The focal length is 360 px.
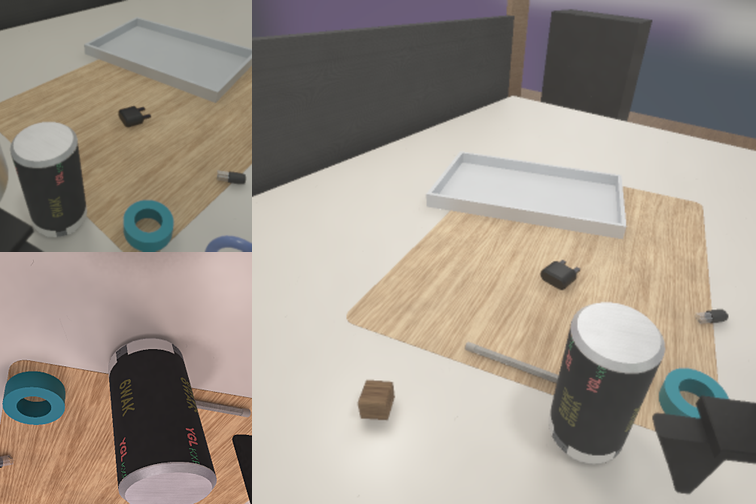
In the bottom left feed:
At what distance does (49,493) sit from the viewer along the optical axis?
0.510 meters

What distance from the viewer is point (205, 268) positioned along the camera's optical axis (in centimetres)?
26.2

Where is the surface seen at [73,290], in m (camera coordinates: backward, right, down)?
(-0.264, -0.039, -0.064)

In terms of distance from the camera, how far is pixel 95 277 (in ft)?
0.844

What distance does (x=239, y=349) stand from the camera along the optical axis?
327mm

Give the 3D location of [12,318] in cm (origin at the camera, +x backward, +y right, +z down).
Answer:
(-27.6, -8.8, -4.6)

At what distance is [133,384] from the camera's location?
271 millimetres

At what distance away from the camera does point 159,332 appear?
303mm

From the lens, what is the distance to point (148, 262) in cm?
25.4

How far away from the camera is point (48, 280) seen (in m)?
0.255

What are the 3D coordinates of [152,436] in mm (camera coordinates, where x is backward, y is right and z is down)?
(-238, 17, 38)

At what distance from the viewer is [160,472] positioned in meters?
0.224
